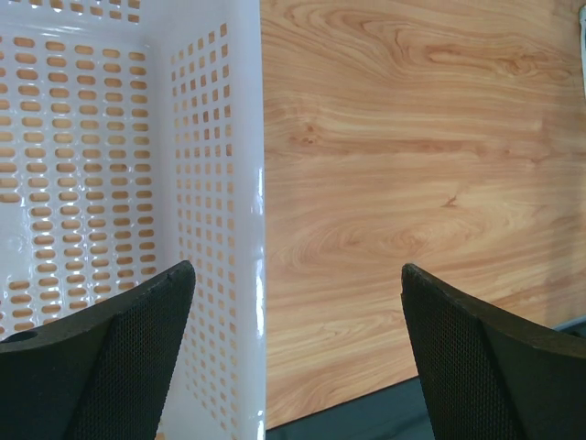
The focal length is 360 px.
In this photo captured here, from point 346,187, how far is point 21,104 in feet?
0.831

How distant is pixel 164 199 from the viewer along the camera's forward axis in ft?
0.885

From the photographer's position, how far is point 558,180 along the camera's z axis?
0.495m

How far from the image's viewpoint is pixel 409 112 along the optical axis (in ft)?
1.191

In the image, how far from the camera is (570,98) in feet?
1.583

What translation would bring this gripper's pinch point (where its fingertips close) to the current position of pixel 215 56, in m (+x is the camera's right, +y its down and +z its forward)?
(-0.044, -0.109, 0.041)

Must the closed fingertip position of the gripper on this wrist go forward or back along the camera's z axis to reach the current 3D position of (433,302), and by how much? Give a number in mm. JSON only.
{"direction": "back", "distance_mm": 36}

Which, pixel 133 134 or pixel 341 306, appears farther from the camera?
pixel 341 306

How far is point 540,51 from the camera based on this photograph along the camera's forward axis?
442mm

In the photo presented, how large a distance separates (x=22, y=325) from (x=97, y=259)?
6.1 cm

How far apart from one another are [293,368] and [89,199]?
231mm

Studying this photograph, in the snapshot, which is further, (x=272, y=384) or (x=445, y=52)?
(x=445, y=52)

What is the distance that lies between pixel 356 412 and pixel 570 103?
49.3 centimetres

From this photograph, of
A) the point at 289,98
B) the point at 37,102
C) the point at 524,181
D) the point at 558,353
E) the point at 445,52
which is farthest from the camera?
the point at 524,181

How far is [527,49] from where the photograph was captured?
431 mm

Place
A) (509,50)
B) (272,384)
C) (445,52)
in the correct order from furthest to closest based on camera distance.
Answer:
(509,50), (445,52), (272,384)

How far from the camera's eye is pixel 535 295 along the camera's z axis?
508 mm

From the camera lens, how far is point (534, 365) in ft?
0.213

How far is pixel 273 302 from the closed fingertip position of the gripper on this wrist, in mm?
184

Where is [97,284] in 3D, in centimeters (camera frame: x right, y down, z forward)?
(-14.5, 4.4, 25.4)

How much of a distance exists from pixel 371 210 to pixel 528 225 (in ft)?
0.880

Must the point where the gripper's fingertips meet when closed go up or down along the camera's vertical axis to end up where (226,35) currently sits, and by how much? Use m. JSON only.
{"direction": "up", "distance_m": 0.115}

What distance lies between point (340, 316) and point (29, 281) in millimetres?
259

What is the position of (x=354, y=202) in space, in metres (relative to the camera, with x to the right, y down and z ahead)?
(0.054, -0.020, 0.349)

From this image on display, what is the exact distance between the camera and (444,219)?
0.406 metres

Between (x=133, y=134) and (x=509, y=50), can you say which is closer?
(x=133, y=134)

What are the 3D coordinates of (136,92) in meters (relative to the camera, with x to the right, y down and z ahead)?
(-0.115, -0.092, 0.251)
